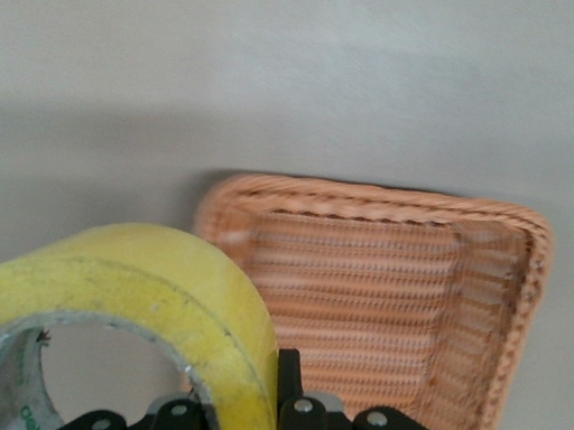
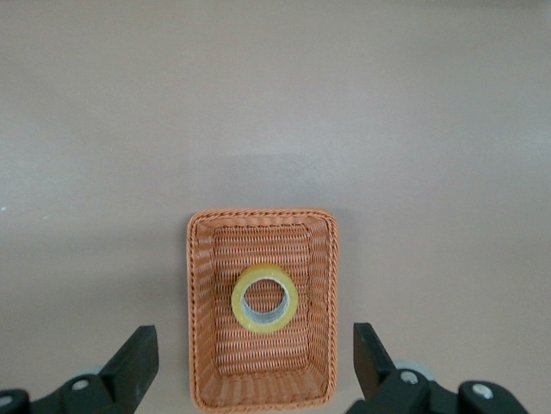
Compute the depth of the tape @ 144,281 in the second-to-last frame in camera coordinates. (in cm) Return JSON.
{"result_cm": 10.9}
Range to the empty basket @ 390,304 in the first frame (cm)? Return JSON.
{"result_cm": 36.3}
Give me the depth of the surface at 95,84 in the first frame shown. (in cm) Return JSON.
{"result_cm": 29.7}
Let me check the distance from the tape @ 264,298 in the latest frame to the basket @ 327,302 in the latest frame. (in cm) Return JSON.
{"result_cm": 11.5}
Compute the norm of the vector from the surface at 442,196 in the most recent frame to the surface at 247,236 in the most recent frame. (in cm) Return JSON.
{"result_cm": 36.4}
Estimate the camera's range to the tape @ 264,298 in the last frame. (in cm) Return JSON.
{"result_cm": 60.0}
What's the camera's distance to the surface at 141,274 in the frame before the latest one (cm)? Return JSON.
{"result_cm": 10.9}
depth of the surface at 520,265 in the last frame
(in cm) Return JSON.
{"result_cm": 63.1}
